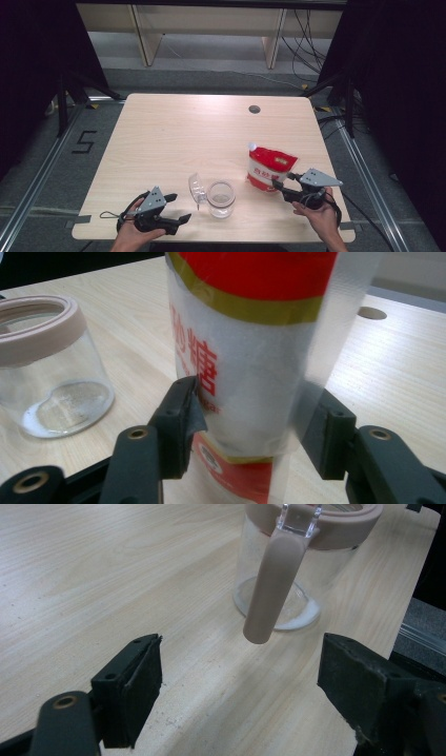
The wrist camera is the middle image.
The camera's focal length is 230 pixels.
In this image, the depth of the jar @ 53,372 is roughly 15.8 cm.
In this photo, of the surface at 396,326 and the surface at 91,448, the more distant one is the surface at 396,326.
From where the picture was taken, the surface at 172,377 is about 25.0 cm away.
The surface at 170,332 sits 32.7 cm from the camera.
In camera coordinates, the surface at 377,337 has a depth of 30.8 cm.
